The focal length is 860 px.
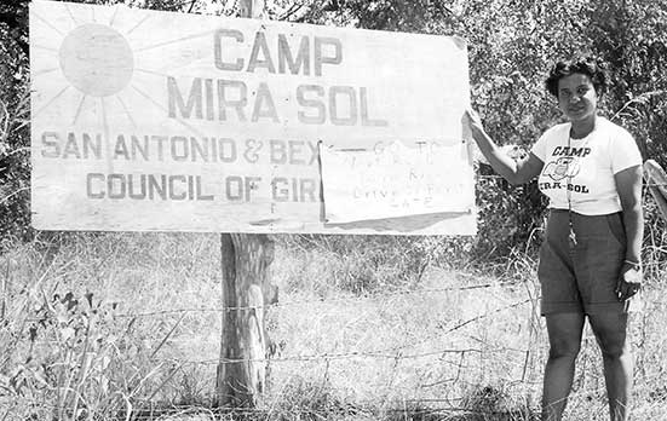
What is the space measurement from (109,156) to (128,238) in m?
4.65

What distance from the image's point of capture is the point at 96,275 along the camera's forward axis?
5.87m

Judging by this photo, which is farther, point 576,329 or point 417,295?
point 417,295

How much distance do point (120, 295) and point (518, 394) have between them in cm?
292

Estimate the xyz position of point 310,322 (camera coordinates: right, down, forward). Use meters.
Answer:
(-0.15, 0.74, 5.63)

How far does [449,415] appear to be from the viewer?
385 cm

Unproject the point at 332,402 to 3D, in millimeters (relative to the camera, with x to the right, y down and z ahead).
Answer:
(-6, 877, 3919)

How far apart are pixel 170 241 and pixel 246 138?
4.46m

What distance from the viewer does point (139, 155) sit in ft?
11.4

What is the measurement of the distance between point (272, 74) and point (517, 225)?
6.28 metres

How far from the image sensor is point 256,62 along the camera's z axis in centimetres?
367

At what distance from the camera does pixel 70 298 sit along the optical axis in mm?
3209

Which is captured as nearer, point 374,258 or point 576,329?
point 576,329

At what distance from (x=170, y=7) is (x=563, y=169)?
840 cm

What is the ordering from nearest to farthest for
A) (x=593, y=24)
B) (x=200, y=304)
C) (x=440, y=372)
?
(x=440, y=372) < (x=200, y=304) < (x=593, y=24)

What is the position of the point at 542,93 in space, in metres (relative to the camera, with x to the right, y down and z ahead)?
(2.28, -1.27, 9.37)

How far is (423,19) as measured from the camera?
922 cm

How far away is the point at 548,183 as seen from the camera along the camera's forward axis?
3.47m

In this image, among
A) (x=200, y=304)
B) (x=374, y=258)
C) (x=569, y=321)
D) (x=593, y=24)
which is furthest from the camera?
(x=593, y=24)

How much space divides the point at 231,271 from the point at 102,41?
44.3 inches

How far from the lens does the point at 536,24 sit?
9.58 m

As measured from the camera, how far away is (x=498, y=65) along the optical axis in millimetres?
9079

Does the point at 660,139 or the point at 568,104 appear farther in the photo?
the point at 660,139
